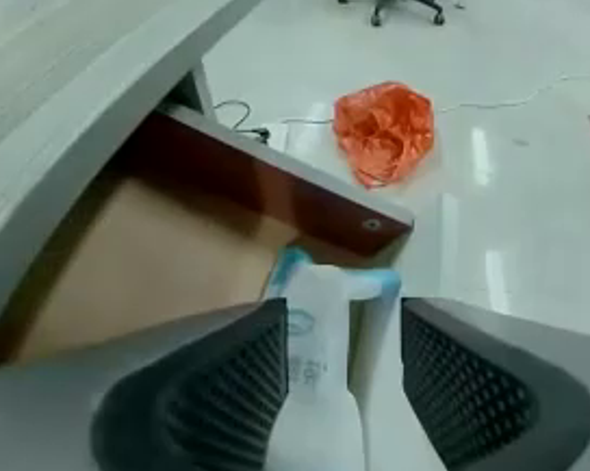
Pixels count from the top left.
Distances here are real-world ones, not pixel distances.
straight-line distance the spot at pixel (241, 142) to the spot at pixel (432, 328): 145 mm
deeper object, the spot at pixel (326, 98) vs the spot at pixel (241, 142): the spot at pixel (326, 98)
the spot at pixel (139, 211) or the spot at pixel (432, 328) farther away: the spot at pixel (139, 211)
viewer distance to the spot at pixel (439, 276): 153 mm
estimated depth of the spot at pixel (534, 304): 721 mm
